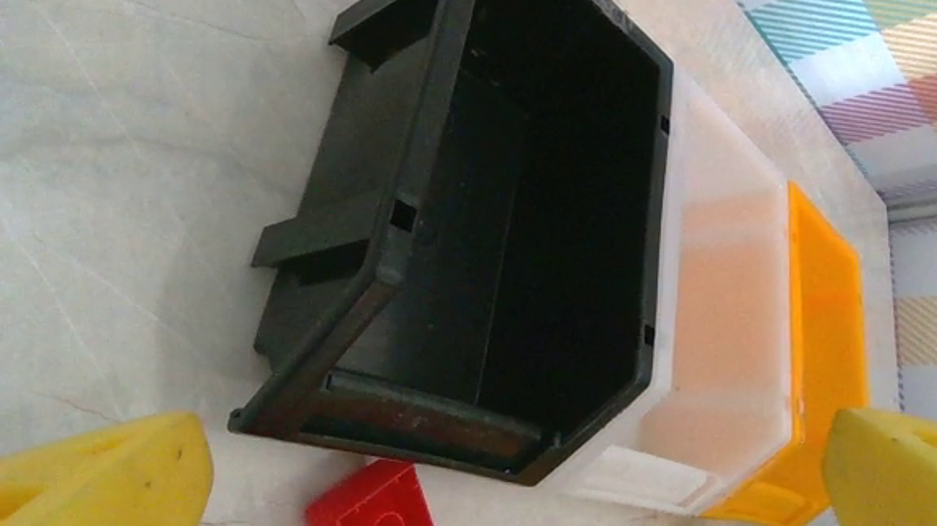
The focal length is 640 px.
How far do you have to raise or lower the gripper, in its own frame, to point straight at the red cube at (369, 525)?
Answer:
Down by 106 mm.
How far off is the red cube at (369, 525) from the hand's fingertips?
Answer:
133 mm.
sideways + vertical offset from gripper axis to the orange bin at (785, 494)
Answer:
Right by 156 mm, then down by 233 mm.
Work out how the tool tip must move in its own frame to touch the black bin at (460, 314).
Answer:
Left by 21 mm, then down by 85 mm, then forward by 150 mm.
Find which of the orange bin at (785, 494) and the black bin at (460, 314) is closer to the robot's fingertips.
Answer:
The black bin.
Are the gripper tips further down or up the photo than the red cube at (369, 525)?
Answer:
Up.
